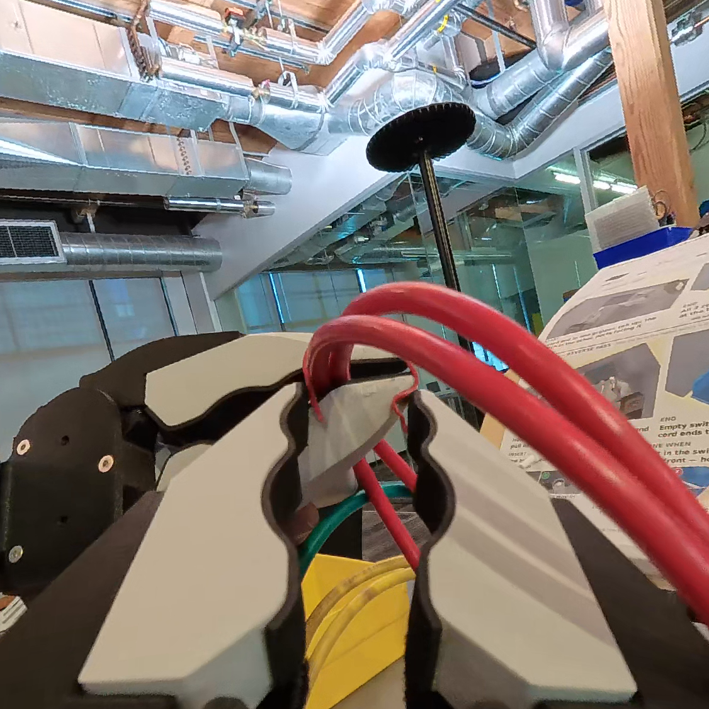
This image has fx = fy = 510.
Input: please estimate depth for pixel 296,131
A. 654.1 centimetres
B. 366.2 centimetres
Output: B. 366.2 centimetres
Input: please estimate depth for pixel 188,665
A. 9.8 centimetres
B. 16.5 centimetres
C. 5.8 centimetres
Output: C. 5.8 centimetres
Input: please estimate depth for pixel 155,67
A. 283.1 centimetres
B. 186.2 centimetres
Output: A. 283.1 centimetres
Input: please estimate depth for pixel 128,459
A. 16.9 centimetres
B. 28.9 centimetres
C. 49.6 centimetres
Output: A. 16.9 centimetres
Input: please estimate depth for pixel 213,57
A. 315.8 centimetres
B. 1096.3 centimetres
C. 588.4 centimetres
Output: A. 315.8 centimetres
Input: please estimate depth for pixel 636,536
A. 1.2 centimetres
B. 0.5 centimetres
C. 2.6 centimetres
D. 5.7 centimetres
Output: D. 5.7 centimetres
